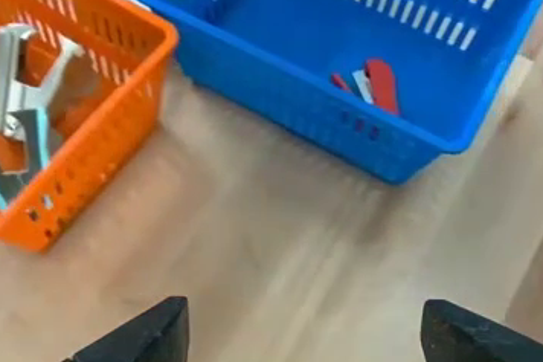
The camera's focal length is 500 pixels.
If a wipe transition reveals the image starting from the left edge, is the gripper revealed before or after the red stapler near (366, 83)?

before

From the camera's view, which way, left or right, would the red stapler near (366, 83) need to slide to meet the gripper?

left

